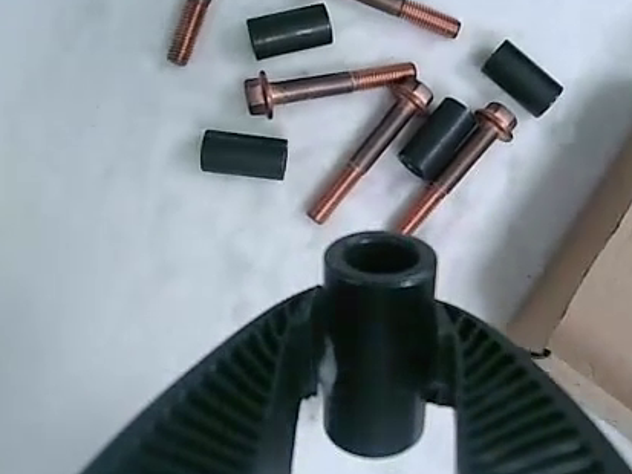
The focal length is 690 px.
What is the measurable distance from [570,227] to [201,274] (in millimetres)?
159

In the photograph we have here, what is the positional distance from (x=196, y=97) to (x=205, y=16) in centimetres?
3.5

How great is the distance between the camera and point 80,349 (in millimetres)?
291

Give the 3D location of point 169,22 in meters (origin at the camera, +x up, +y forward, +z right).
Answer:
(0.091, 0.297, -0.062)

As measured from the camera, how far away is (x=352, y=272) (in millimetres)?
120

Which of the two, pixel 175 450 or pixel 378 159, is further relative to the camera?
pixel 378 159

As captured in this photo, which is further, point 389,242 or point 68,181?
point 68,181

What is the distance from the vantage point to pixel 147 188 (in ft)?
0.97

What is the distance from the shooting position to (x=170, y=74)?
29.7 centimetres

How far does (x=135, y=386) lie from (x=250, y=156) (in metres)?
0.10

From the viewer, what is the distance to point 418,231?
296 millimetres

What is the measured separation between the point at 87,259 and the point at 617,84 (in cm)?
24.1

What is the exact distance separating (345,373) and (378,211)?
175 mm

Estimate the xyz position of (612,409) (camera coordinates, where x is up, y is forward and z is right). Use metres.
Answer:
(-0.065, 0.254, 0.112)

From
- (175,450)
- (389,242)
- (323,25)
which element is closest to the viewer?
(175,450)

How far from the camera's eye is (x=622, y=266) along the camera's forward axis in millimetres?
294

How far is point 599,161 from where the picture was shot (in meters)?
0.30

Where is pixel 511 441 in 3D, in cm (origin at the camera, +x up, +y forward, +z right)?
(-2.7, 9.1, 2.6)

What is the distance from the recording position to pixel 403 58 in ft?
0.98

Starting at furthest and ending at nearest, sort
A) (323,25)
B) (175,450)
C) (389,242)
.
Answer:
(323,25) > (389,242) > (175,450)

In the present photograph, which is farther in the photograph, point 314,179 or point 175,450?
point 314,179

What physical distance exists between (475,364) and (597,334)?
20.8 centimetres

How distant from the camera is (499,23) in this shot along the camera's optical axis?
0.984ft
